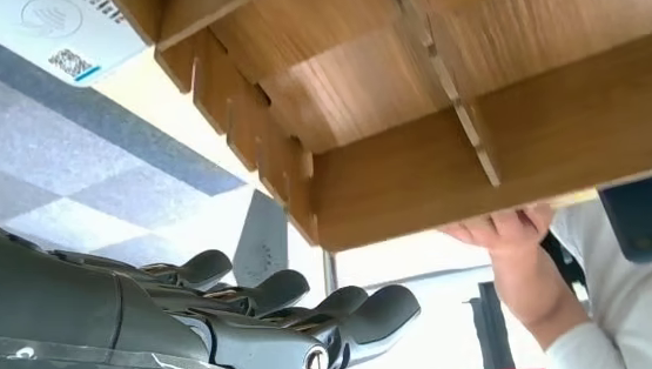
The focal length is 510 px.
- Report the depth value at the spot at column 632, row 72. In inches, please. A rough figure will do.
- 8 in, roughly.
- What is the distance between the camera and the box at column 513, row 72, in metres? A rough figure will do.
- That's 0.24 m.
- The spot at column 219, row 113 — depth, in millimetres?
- Around 220 mm.
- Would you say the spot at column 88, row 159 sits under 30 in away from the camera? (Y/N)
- N
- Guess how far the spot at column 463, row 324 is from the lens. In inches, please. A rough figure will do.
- I'd estimate 139 in.
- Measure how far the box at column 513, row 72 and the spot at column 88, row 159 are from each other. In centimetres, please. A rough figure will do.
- approx 177 cm
